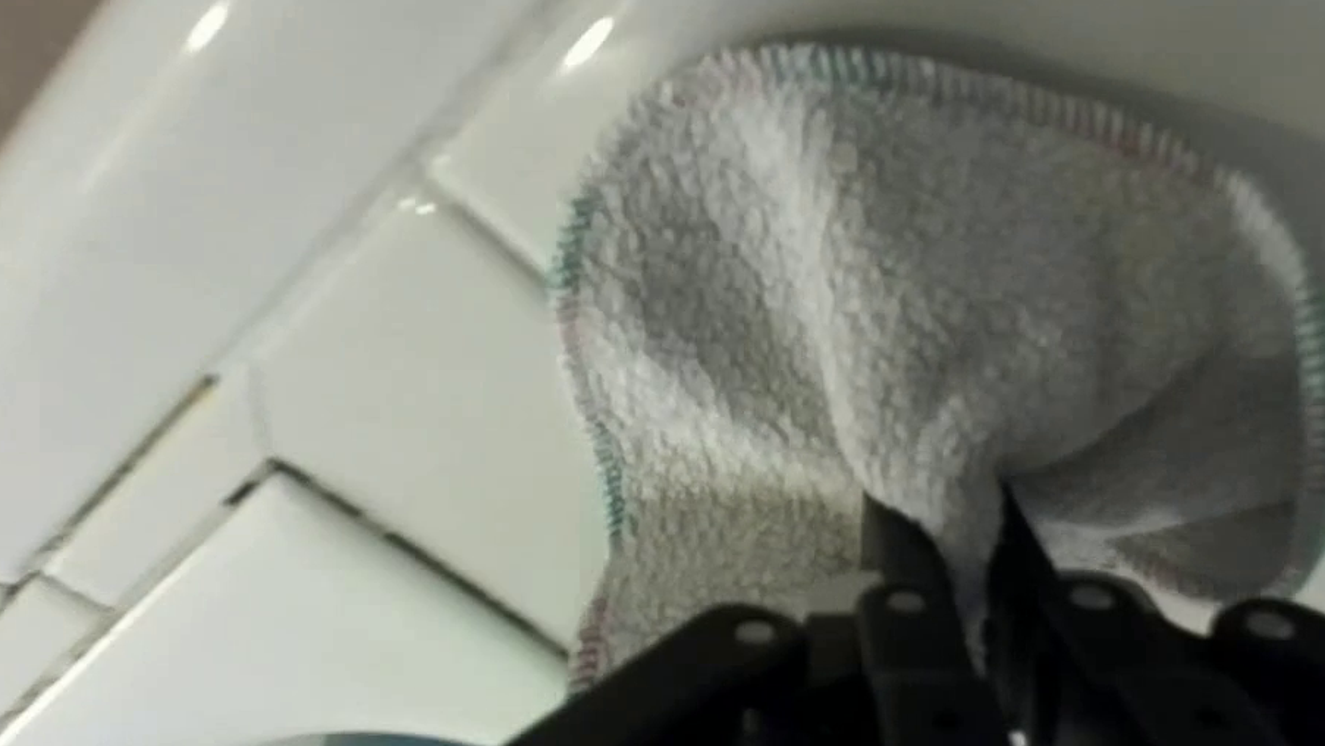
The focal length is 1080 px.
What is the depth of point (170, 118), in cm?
14.7
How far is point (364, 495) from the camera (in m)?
0.190
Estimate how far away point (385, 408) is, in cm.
17.9
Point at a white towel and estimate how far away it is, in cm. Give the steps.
Position in the image: (922, 287)
Edges: (571, 379), (1317, 278)
Size in the image = sqrt((1317 - 571)^2 + (379 - 278)^2) = 753 px
Real size: about 10.4 cm
Depth = focal length * real size / size in the image = 1080 * 10.4 / 753 = 14.9 cm
